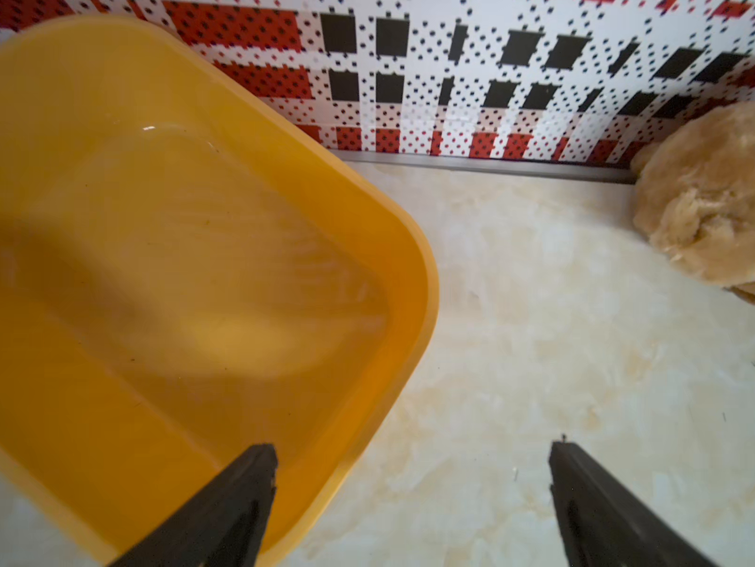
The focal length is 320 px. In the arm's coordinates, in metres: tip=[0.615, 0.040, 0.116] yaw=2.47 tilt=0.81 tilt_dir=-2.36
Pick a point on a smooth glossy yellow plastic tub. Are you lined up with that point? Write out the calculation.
Smooth glossy yellow plastic tub: pixel (197, 288)
Spot straight below the gripper: (390, 430)
Gap right in the image: about -0.121 m
Gap up in the image: about 0.078 m
Image right, in the arm's axes = (cos(yaw), sin(yaw)) = (cos(2.47), sin(2.47)) = (-0.783, 0.622)
Image up, in the arm's axes = (-sin(yaw), cos(yaw)) = (-0.622, -0.783)
Move = gap right * image right + gap up * image up = -0.121 * (-0.783, 0.622) + 0.078 * (-0.622, -0.783) = (0.046, -0.136) m
Goal = tip + move = (0.615, 0.040) + (0.046, -0.136) = (0.661, -0.096) m
Distance to move = sqrt(0.046^2 + (-0.136)^2) = 0.144 m
Lined up (within 0.02 m)? 0.144 >= 0.02, so no
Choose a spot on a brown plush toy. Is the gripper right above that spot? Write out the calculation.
Brown plush toy: pixel (747, 187)
Spot straight below the gripper: (390, 430)
Gap right in the image: about 0.181 m
Gap up in the image: about 0.113 m
Image right, in the arm's axes = (cos(yaw), sin(yaw)) = (cos(2.47), sin(2.47)) = (-0.783, 0.622)
Image up, in the arm's axes = (-sin(yaw), cos(yaw)) = (-0.622, -0.783)
Move = gap right * image right + gap up * image up = 0.181 * (-0.783, 0.622) + 0.113 * (-0.622, -0.783) = (-0.212, 0.024) m
Goal = tip + move = (0.615, 0.040) + (-0.212, 0.024) = (0.403, 0.064) m
Distance to move = sqrt((-0.212)^2 + 0.024^2) = 0.213 m
Lined up (within 0.02 m)? 0.213 >= 0.02, so no
